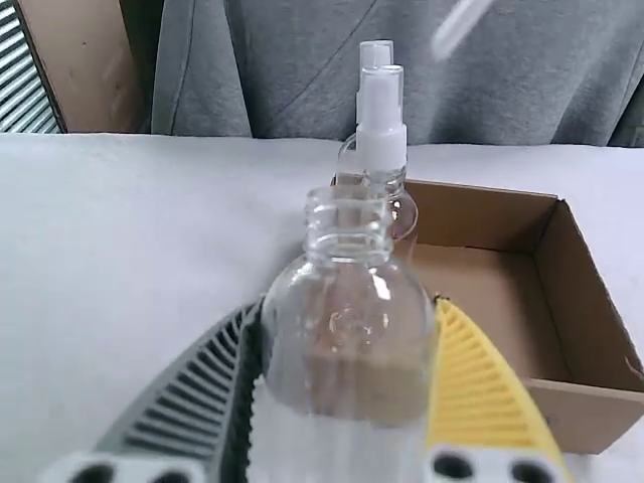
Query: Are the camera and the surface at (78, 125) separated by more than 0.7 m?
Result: Yes.
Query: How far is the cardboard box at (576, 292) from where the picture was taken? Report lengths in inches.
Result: ~11.5 in.
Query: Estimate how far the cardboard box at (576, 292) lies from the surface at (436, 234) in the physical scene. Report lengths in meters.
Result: ~0.107 m.
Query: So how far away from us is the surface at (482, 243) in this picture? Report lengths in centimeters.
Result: ~36.1 cm.
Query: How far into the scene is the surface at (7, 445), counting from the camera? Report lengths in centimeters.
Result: ~22.8 cm.
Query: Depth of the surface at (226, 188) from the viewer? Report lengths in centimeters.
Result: ~44.3 cm.
